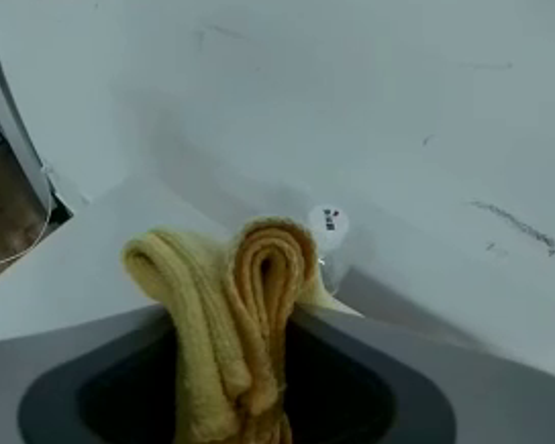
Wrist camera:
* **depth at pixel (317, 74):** 212 mm
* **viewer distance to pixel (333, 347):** 87 mm
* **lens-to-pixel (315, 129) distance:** 245 mm
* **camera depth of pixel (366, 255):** 311 mm
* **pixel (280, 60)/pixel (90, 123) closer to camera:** pixel (280, 60)
